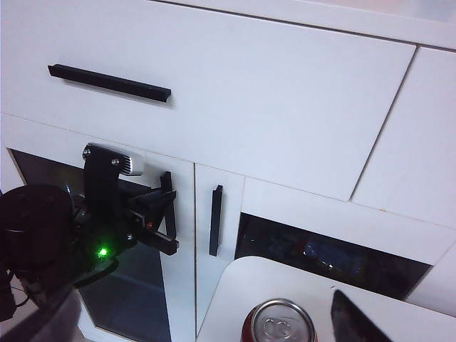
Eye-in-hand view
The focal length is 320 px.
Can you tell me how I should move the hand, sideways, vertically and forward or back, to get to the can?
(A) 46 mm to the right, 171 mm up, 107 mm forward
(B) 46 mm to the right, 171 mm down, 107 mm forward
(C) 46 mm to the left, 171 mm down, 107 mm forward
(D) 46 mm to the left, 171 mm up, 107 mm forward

B

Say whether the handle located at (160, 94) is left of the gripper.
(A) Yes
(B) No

A

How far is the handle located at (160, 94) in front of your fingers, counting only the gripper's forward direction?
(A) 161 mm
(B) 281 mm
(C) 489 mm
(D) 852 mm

B

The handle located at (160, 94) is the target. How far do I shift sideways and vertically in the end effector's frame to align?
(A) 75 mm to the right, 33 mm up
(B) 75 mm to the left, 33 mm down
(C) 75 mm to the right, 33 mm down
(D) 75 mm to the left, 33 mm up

B

